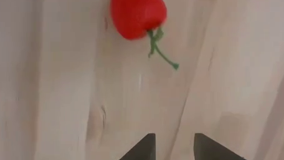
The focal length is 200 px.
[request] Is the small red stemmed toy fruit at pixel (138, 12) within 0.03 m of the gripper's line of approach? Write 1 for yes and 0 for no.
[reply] 0
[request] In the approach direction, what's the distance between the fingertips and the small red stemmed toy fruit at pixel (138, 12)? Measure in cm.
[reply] 5.8 cm
